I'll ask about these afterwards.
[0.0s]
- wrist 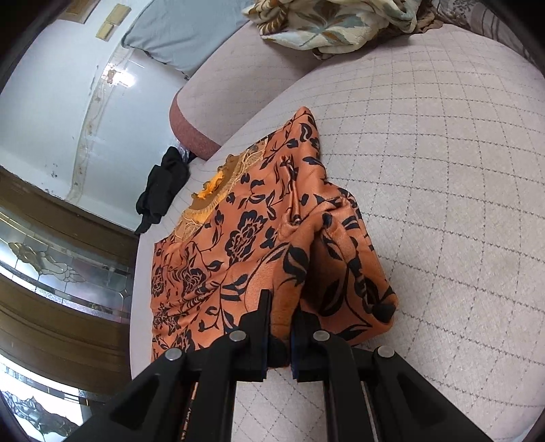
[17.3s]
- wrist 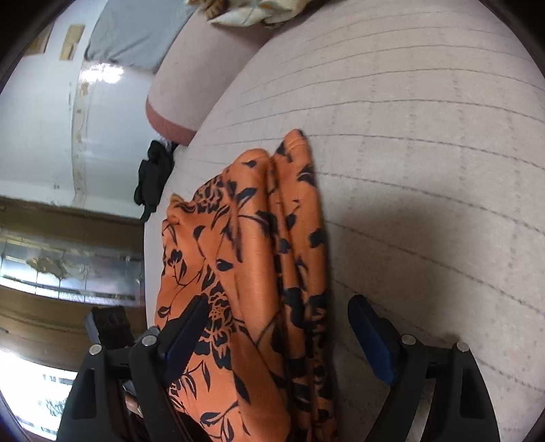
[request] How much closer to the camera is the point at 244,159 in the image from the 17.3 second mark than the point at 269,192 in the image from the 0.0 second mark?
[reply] 101mm.
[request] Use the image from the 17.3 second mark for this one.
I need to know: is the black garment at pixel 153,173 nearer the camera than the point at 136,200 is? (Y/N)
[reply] Y.
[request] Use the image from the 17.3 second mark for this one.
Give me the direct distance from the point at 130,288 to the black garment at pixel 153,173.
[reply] 824mm.
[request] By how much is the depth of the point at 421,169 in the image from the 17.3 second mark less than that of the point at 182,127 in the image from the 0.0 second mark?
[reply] 435mm.
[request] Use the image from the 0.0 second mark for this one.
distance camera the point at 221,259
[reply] 267mm.
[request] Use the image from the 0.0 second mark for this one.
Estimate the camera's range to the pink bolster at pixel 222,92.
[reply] 443mm.
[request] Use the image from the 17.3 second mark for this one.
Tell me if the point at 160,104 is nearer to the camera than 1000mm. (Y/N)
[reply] Y.
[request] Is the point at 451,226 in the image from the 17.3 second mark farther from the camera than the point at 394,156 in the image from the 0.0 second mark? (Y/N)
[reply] N.
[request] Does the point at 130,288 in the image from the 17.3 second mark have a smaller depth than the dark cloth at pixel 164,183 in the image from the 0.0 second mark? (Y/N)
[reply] N.
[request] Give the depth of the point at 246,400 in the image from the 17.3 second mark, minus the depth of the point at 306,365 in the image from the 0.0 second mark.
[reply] 22mm.
